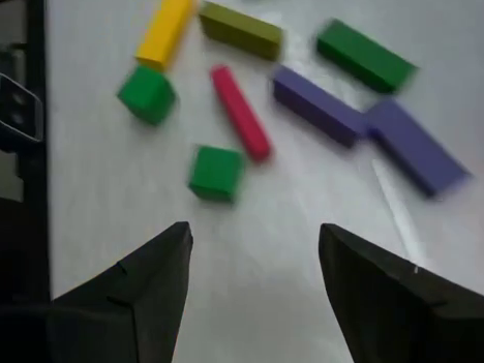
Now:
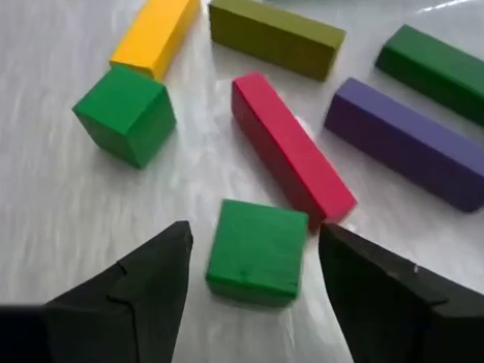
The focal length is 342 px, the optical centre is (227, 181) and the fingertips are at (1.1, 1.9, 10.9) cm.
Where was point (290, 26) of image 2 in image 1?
[249, 28]
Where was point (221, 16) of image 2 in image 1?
[207, 20]
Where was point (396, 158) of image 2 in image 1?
[312, 116]
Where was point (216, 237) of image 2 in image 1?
[196, 165]
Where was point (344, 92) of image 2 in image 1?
[280, 78]
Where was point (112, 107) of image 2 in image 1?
[137, 93]
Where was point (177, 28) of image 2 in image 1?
[176, 29]
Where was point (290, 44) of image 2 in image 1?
[251, 39]
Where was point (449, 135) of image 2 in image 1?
[340, 107]
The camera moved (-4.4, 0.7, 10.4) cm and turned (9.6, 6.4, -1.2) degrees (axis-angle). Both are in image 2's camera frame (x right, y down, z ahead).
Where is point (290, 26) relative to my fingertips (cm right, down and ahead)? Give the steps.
Match in image 1: (249, 28)
Lens distortion: small
With the camera's turn undone = (249, 28) rotated by (-9.6, -6.4, 1.2) degrees = (213, 93)
Shift in x = 213 - 290 = -77 px
Pixels from centre = 213 - 227 = -14 px
Depth = (focal length * move right - pixels from centre * move ahead) / shift = (342 * (-4.4) - (-14) * 10.4) / (-77) = (-1504.8 - (-145.6)) / (-77) = -1359.2 / (-77) = 17.7 cm
Right of the camera = (x - centre x) * depth / focal length = (290 - 227) * 17.7 / 342 = 3.3 cm
Down from the camera = (y - centre y) * depth / focal length = (26 - 181) * 17.7 / 342 = -8.0 cm
Offset = (right, down, depth) - fingertips = (3.3, -8.0, 17.7) - (1.1, 1.9, 10.9) = (2.2, -9.9, 6.8) cm
Is that point where the fingertips would close? no
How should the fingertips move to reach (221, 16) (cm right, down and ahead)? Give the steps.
Match in image 1: (207, 20)
Lens distortion: small
With the camera's turn undone = (207, 20) rotated by (-9.6, -6.4, 1.2) degrees = (173, 83)
Shift in y = 83 - 16 = 67 px
Pixels from centre = 83 - 181 = -98 px
Depth = (focal length * move down - pixels from centre * move ahead) / shift = (342 * 0.7 - (-98) * 10.4) / 67 = (239.4 - (-1019.2)) / 67 = 1258.6 / 67 = 18.8 cm
Right of the camera = (x - centre x) * depth / focal length = (221 - 227) * 18.8 / 342 = -0.3 cm
Down from the camera = (y - centre y) * depth / focal length = (16 - 181) * 18.8 / 342 = -9.1 cm
Offset = (right, down, depth) - fingertips = (-0.3, -9.1, 18.8) - (1.1, 1.9, 10.9) = (-1.4, -11.0, 7.9) cm
Is that point where the fingertips would close? no
